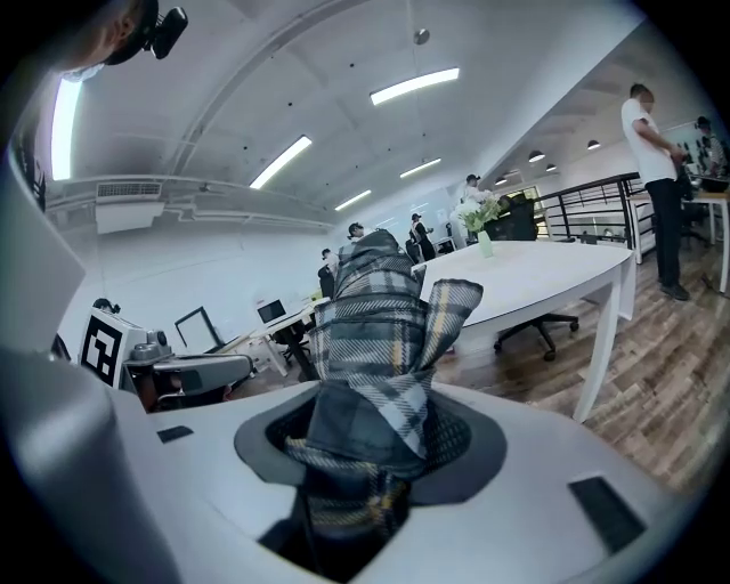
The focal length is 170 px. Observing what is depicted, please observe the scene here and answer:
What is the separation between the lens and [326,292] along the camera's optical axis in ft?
8.925

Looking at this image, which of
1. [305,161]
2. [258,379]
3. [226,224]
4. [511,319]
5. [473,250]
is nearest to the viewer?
[511,319]

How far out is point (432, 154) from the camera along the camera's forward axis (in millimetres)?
5152

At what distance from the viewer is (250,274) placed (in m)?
3.557

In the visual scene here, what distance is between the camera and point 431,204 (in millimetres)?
5957

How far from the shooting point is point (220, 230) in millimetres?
3068

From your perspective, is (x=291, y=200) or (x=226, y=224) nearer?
(x=226, y=224)

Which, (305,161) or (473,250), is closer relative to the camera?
(473,250)

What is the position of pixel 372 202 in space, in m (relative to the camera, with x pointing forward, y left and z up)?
(6.478, -0.207, 3.719)

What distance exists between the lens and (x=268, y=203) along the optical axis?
4.275 meters

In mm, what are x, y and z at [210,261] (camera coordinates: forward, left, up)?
(2752, 3166, 664)

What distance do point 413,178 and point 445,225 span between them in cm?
217.8

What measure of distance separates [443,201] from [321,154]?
15.018 feet

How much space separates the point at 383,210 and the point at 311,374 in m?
6.452

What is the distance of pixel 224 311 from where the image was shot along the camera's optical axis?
9.123 feet

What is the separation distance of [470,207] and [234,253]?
437.9 centimetres

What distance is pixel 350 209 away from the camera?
6.741m

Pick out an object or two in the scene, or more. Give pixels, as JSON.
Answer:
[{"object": "folded plaid umbrella", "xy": [375, 331]}, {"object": "table", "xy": [536, 275]}]
